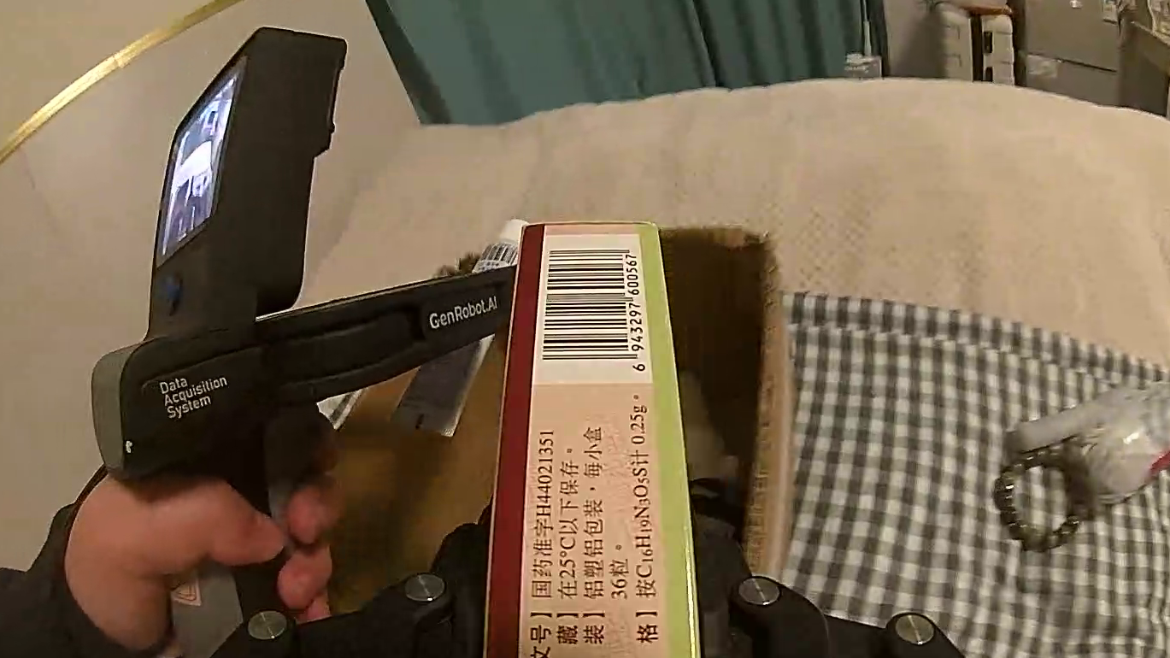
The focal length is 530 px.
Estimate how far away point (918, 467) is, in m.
0.294
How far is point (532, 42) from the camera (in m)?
1.250
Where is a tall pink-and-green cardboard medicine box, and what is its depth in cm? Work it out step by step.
Pixel: (591, 489)
Edge pixels: (494, 496), (687, 491)
Apparent size = sqrt((687 - 494)**2 + (496 - 491)**2) = 193 px
Actual size ~ 3.2 cm
Distance from the camera = focal length * actual size / apparent size = 530 * 3.2 / 193 = 8.8 cm
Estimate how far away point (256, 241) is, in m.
0.113
